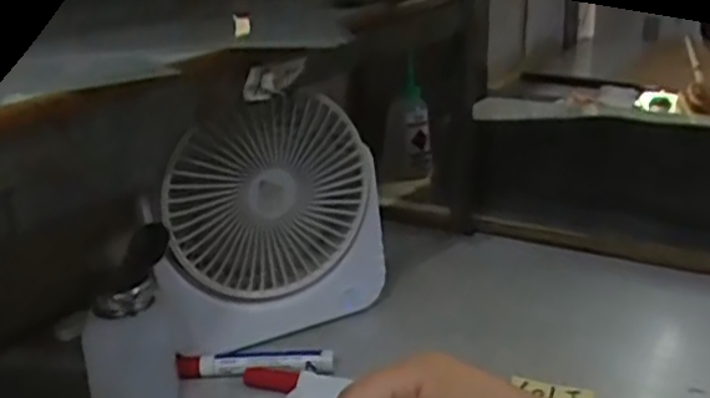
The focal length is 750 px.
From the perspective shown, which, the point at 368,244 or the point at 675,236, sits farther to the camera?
the point at 675,236

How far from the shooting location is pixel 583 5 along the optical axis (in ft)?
4.975

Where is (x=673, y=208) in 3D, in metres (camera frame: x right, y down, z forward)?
(0.321, 0.009, 0.759)

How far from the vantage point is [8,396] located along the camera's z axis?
566 millimetres

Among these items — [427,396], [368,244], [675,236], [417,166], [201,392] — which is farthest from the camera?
[417,166]

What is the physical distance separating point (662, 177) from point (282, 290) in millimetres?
378

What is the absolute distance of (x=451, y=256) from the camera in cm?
72.8

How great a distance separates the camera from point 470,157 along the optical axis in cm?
77.3

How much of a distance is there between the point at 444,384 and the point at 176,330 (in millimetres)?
276

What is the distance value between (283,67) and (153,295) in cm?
17.7

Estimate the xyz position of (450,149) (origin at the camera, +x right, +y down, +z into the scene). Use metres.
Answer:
(0.101, -0.052, 0.797)

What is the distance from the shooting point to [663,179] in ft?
2.350

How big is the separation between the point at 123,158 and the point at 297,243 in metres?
0.150

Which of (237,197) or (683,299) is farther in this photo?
(683,299)

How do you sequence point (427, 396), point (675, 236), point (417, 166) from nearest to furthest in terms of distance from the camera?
point (427, 396), point (675, 236), point (417, 166)

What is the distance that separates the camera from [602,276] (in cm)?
68.6

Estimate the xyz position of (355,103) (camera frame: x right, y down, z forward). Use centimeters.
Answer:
(0.1, -13.1, 103.6)

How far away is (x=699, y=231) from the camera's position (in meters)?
0.749

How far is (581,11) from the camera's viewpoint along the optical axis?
1529 mm

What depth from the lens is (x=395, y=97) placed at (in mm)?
944

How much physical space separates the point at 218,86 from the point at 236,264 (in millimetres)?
205

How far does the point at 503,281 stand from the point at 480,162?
0.150 meters

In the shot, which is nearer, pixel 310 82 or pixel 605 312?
pixel 605 312
